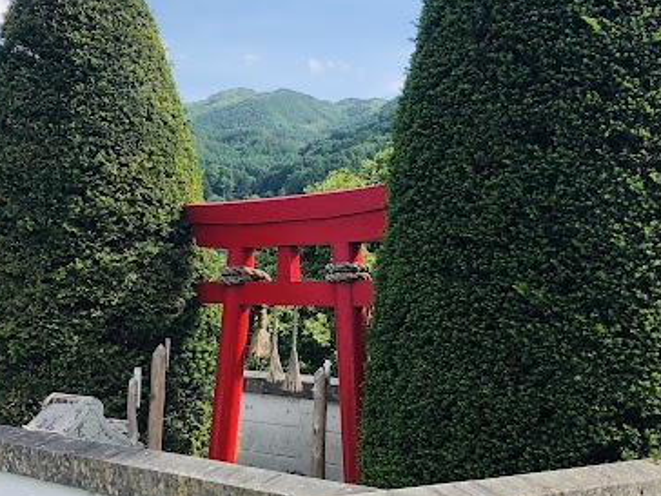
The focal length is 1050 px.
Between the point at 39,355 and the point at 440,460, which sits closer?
the point at 440,460

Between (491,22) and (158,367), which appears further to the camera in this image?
(158,367)

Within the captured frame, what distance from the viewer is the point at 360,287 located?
8.47 meters

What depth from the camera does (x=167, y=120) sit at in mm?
9667

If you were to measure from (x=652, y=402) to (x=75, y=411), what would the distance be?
4449 millimetres

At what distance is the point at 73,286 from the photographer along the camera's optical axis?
9.02 m

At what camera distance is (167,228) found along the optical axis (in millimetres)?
9510

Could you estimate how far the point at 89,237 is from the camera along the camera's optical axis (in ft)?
29.9

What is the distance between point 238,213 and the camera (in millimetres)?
9466

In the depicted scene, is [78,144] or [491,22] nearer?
[491,22]

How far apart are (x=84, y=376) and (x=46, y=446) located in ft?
9.12

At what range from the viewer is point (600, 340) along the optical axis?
19.4 feet

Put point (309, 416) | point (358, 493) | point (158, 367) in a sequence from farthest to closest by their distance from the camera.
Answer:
point (309, 416) → point (158, 367) → point (358, 493)

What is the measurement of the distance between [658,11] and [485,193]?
1501 millimetres

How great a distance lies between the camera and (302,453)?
10.8 metres

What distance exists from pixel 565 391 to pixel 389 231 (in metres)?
1.58

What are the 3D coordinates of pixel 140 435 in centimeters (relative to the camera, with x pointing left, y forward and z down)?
(172, 939, 170)

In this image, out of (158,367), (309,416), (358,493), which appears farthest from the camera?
(309,416)

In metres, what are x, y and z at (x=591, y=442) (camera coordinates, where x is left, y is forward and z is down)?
(-1.48, 5.90, 1.10)

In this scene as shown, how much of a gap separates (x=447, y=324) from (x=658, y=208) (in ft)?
4.56

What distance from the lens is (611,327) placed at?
5.93m

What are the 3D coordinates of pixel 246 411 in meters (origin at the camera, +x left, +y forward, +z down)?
(0.93, 11.48, 1.81)

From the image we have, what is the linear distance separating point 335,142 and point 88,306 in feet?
235
